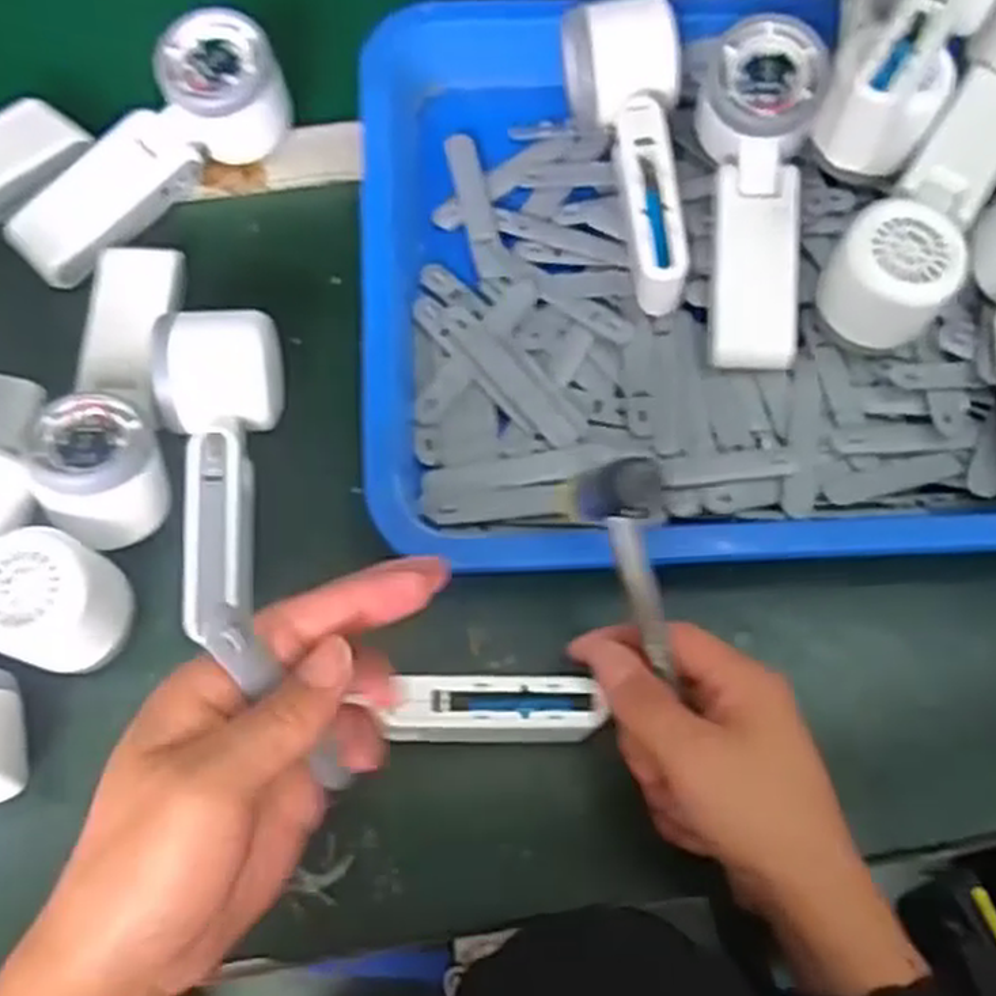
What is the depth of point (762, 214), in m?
0.493
